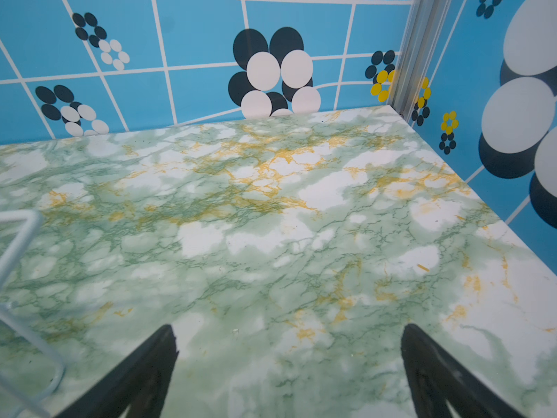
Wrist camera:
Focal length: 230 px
Q1. Tell me how far into the scene the spot at pixel x=25, y=127 sits, measured from the camera. [cm]
A1. 40.0

Q2. Which sits in front relative to the camera, the spot at pixel x=538, y=399 or the spot at pixel x=94, y=172?
A2. spot at pixel x=538, y=399

Q3. depth from camera for the spot at pixel x=109, y=188
[cm]
A3. 29.2

Q4. At what distance from the camera does the spot at pixel x=465, y=81 appear? [cm]
A4. 30.9

Q5. What distance is the spot at pixel x=69, y=156 from the camera at? [cm]
A5. 34.1

Q6. Give the 3D distance separating the spot at pixel x=109, y=188 and the spot at pixel x=465, y=81. [cm]
A6. 48.8

Q7. Estimate the distance that separates the spot at pixel x=538, y=399 and the spot at pixel x=64, y=186. [cm]
A7. 47.5

